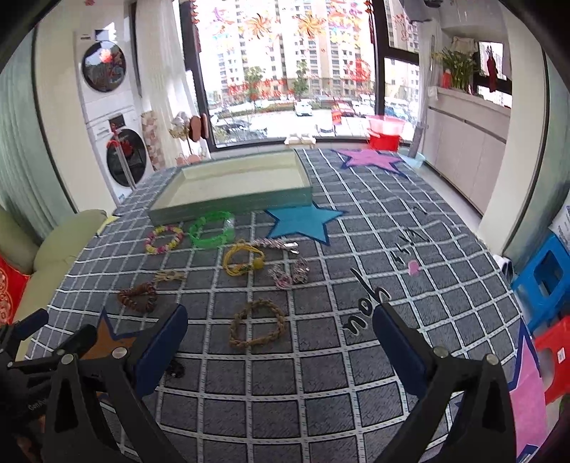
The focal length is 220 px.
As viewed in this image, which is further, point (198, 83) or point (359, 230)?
point (198, 83)

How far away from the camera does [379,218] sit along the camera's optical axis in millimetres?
311

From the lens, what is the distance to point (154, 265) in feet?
0.908

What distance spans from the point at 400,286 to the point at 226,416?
0.218 meters

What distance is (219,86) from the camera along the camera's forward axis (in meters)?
1.667

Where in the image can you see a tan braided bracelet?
(257, 323)

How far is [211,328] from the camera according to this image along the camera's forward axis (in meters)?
0.202

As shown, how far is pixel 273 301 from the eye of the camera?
22.2cm

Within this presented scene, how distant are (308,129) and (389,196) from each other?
6.298 ft

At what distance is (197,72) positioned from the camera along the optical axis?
149.6cm

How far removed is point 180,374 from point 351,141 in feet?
7.337

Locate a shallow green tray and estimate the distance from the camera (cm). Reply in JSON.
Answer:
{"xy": [232, 207], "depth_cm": 34.2}

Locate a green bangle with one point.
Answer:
[212,229]

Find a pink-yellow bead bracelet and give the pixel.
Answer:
(164,239)

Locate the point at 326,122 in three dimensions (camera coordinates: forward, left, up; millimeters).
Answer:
(1893, -469, 1195)

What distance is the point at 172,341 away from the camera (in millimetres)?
82

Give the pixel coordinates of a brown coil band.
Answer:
(139, 297)

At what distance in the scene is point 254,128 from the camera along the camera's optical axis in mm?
1991

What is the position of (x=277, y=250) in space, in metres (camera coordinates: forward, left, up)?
(0.278, 0.002, -0.010)

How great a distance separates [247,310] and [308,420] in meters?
0.123

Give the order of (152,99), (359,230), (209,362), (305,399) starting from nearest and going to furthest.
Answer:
(305,399), (209,362), (359,230), (152,99)

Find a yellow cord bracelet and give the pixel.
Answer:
(244, 262)
